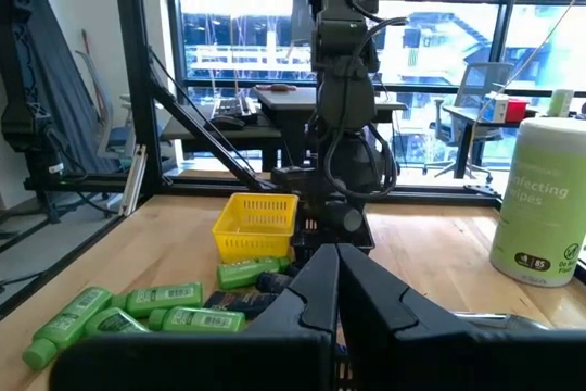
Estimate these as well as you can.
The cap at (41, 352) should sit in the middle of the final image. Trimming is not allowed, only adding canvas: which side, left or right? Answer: left
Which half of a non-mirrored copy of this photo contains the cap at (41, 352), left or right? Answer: left
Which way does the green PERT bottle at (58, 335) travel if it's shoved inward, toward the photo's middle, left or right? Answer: right
